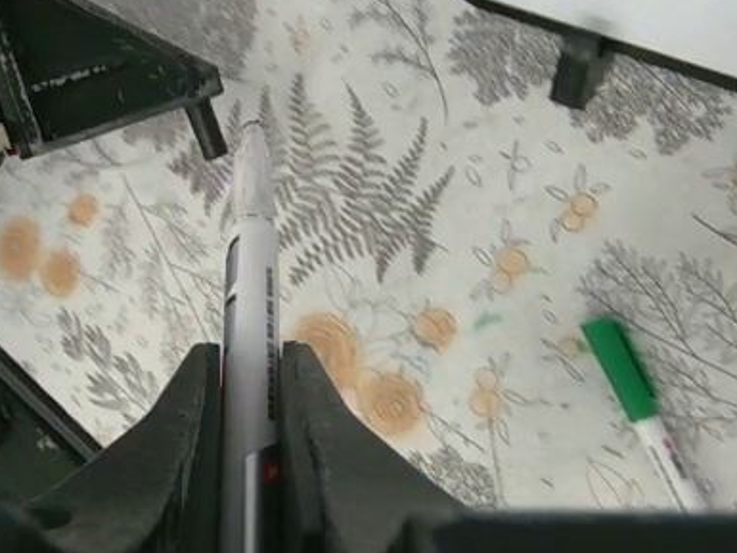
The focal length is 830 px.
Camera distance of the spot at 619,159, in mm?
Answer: 348 mm.
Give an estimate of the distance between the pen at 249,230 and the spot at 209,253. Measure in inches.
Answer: 10.6 in.
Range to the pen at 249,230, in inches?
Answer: 6.3 in.
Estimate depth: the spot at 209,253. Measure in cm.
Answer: 42.2 cm.
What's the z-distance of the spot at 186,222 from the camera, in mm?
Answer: 430 mm.
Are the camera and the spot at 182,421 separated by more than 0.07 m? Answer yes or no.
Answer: Yes.
